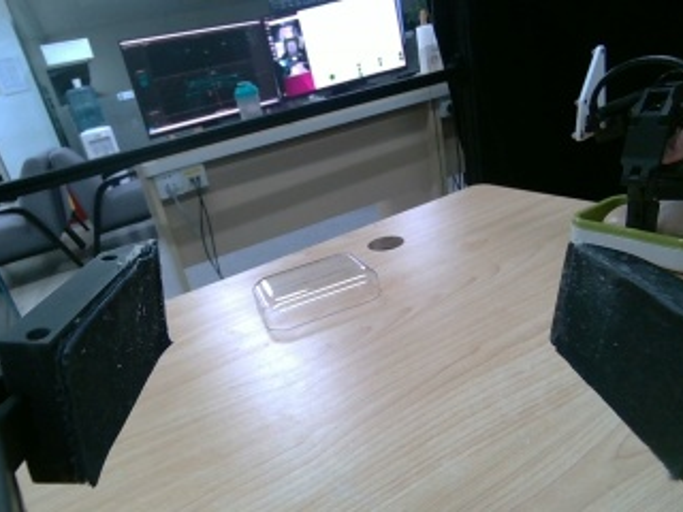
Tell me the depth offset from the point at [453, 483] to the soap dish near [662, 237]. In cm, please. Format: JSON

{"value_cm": 15.2}

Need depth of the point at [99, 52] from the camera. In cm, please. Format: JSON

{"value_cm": 347.4}

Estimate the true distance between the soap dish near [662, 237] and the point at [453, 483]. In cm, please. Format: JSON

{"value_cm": 31.0}

